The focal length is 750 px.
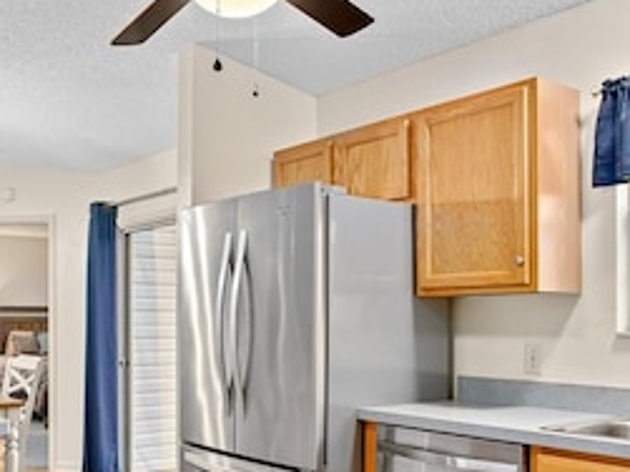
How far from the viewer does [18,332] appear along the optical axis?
9.28 m

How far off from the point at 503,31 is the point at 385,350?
4.62ft

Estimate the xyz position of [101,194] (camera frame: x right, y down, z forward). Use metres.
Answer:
(-1.73, -0.32, 5.94)

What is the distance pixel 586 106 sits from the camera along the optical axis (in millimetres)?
3088

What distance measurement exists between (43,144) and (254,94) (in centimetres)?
209

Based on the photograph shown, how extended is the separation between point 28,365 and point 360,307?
5.91 m

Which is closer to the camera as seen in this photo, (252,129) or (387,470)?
(387,470)

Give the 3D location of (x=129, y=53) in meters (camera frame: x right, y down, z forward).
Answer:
(-0.94, -0.89, 3.78)

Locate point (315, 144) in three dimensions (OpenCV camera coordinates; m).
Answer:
(-0.02, -0.41, 3.69)

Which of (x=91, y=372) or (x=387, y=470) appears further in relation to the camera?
(x=91, y=372)

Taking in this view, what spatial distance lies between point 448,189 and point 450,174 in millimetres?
58

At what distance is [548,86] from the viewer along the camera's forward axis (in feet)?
9.74

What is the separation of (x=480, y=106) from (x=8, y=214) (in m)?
4.26

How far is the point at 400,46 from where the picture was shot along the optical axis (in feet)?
11.7

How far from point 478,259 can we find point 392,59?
117 centimetres

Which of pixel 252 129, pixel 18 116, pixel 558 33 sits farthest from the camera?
pixel 18 116

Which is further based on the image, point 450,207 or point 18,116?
point 18,116

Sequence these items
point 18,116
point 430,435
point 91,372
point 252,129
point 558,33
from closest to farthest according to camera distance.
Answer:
point 430,435, point 558,33, point 252,129, point 18,116, point 91,372

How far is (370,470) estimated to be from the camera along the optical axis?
9.34 feet

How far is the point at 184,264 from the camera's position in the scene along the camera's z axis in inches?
133

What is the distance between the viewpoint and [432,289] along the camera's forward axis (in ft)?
10.3

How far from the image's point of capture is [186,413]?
3.28m

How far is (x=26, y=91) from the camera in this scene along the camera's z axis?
14.0ft
